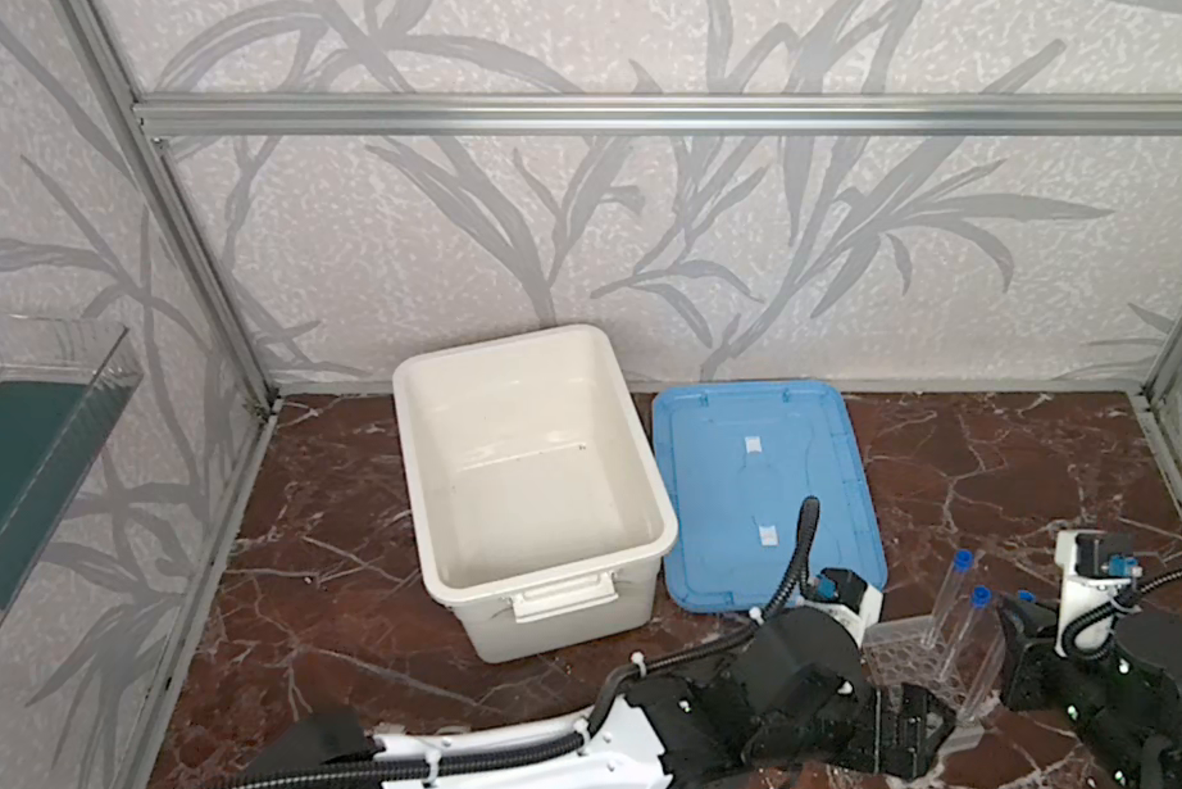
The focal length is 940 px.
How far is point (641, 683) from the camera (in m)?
0.61
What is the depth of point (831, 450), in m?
1.17
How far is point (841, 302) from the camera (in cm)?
118.7
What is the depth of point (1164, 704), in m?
0.58
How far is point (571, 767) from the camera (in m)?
0.53
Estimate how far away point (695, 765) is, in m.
0.58
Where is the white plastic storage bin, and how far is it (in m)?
(539, 506), 1.114 m
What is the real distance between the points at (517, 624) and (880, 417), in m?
0.58
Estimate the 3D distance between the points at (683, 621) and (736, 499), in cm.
17.7
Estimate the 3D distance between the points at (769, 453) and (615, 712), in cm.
62.6
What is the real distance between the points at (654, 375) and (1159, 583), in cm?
73.8
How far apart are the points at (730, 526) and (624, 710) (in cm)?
52.4
